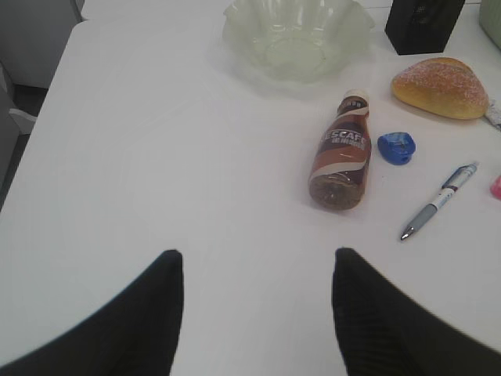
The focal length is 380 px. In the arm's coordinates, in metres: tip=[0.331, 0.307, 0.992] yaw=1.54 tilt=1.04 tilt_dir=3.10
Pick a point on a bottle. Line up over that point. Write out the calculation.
Bottle: pixel (340, 153)
Spot straight below the gripper: below the picture
Gap right in the picture: about 0.091 m
Gap up in the picture: about 0.212 m
Picture right, in the arm's axes = (cos(yaw), sin(yaw)) = (cos(1.54), sin(1.54)) = (0.031, 1.000)
Picture up, in the arm's axes = (-sin(yaw), cos(yaw)) = (-1.000, 0.031)
Move = gap right * picture right + gap up * picture up = 0.091 * (0.031, 1.000) + 0.212 * (-1.000, 0.031) = (-0.209, 0.098) m
New position = tip + move = (0.331, 0.307) + (-0.209, 0.098) = (0.122, 0.405) m
Distance to move = sqrt((-0.209)^2 + 0.098^2) = 0.231 m
Lined up before moving (within 0.02 m)? 0.231 >= 0.02, so no
